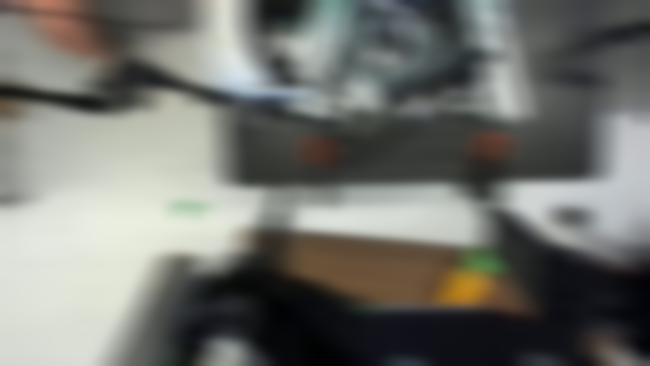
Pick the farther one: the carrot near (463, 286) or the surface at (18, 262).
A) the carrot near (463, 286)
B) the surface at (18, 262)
B)
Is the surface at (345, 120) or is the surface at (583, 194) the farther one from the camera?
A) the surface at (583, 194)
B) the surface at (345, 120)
A)
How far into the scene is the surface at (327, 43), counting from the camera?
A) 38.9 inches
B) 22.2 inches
B)
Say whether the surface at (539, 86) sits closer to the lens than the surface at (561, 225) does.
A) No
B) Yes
B)
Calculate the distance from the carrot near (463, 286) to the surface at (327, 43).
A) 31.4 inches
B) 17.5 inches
B)
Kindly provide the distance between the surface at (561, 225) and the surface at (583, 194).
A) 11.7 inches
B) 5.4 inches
B)
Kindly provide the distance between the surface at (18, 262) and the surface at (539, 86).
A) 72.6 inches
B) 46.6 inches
A)
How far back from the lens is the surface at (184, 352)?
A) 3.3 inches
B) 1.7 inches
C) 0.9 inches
A)
